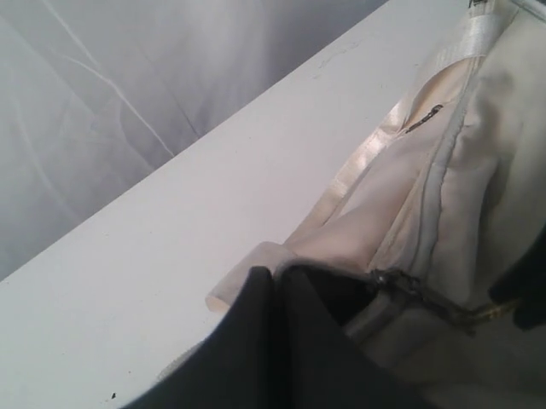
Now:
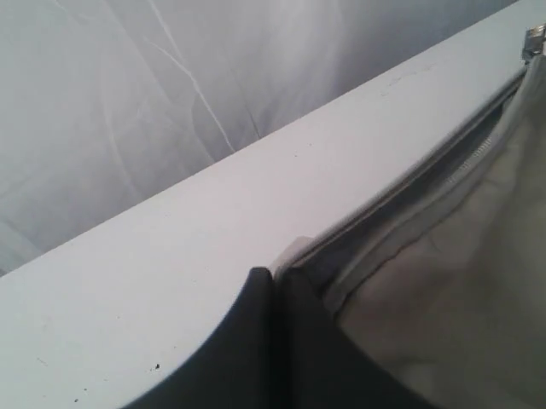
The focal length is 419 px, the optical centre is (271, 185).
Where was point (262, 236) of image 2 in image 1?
[210, 240]
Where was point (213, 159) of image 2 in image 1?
[152, 167]
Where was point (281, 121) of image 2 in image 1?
[218, 118]
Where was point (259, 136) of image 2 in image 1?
[198, 137]
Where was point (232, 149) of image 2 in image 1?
[171, 153]
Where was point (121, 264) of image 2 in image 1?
[64, 294]
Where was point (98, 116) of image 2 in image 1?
[15, 139]
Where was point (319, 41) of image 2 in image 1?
[243, 31]
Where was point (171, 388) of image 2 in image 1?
on the gripper
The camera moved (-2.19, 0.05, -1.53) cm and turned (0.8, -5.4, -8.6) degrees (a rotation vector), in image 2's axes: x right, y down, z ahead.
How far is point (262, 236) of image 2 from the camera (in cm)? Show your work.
Same point in image 1: (210, 240)
Lens distortion: small
Without the rotation = (210, 240) rotated by (-0.8, 5.4, 8.6) degrees = (242, 239)
Shift in x = 242 − 262 = -20 px
Pixels from centre = 242 − 271 = -29 px
Depth = (focal length × move right − pixels from centre × move ahead) / shift = (419 × (-2.19) − (-29) × (-1.53)) / (-20) = (-917.61 − 44.37) / (-20) = -961.98 / (-20) = 48.1 cm
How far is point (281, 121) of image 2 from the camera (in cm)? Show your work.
Same point in image 1: (218, 118)
Lens distortion: small
Without the rotation = (218, 118) rotated by (-0.8, 5.4, 8.6) degrees = (268, 120)
Shift in x = 268 − 281 = -13 px
Pixels from centre = 268 − 271 = -3 px
Depth = (focal length × move right − pixels from centre × move ahead) / shift = (419 × (-2.19) − (-3) × (-1.53)) / (-13) = (-917.61 − 4.59) / (-13) = -922.2 / (-13) = 70.9 cm
